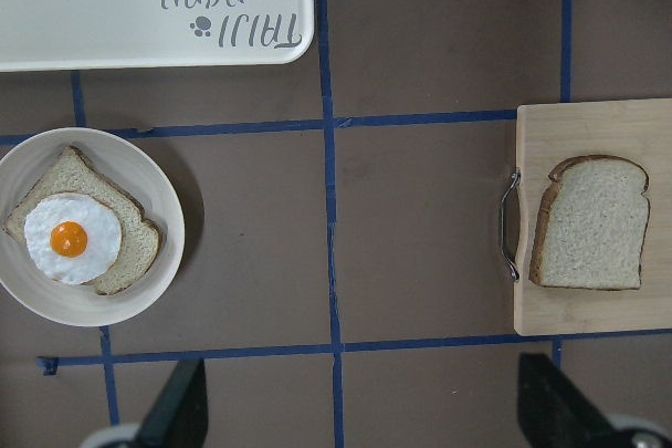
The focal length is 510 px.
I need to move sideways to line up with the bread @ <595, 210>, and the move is 25.7 centimetres to the right.
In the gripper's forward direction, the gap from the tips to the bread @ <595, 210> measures 34.2 centimetres.
